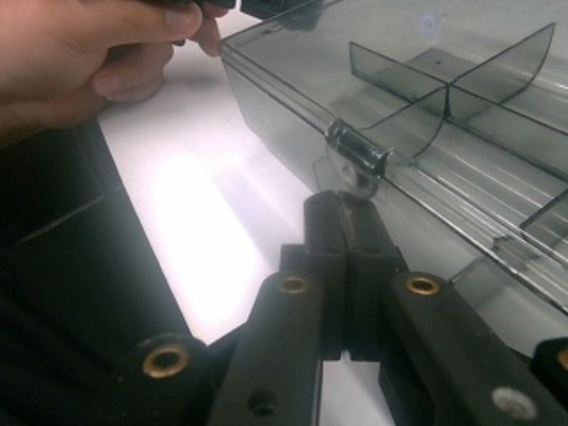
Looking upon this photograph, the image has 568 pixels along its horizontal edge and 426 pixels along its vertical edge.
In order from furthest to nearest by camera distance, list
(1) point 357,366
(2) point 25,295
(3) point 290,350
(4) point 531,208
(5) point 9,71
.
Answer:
(2) point 25,295 > (5) point 9,71 > (4) point 531,208 > (1) point 357,366 > (3) point 290,350

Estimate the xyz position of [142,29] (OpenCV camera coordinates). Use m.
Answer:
(-0.071, -0.093, 0.199)

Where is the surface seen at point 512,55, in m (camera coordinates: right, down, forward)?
(0.093, -0.064, 0.152)

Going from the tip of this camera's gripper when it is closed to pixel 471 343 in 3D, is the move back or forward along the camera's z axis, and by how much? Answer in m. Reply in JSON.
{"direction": "back", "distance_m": 0.057}

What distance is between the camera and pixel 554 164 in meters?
0.132

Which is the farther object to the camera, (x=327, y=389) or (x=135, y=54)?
(x=135, y=54)

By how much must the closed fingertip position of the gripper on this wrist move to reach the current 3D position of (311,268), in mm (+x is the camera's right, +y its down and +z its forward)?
(-9, 5, -32)

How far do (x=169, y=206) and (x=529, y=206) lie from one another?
14.5cm

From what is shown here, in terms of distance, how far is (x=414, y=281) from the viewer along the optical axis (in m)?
0.071

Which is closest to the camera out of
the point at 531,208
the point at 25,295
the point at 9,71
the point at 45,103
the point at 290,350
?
the point at 290,350

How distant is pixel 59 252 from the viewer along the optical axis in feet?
0.967

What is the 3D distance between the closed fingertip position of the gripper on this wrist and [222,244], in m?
0.059

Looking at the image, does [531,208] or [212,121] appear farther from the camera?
[212,121]

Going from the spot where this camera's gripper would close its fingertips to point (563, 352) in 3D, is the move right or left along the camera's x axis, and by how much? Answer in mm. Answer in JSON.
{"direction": "right", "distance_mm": 27}

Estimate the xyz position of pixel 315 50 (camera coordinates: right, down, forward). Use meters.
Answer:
(0.015, -0.076, 0.178)

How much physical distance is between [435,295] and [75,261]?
0.283 meters

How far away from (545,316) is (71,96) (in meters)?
0.260

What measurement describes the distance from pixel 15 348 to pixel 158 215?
15.5 centimetres

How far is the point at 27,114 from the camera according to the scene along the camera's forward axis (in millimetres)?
246

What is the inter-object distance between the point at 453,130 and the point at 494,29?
0.309 ft

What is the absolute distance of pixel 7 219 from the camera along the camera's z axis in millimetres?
1277

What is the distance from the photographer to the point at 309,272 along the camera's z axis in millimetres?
80

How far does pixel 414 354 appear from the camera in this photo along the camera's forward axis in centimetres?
5.9

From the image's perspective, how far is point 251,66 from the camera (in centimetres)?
14.7

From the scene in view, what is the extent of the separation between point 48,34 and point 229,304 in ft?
0.555

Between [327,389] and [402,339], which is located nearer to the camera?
[402,339]

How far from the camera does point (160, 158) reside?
20.9 centimetres
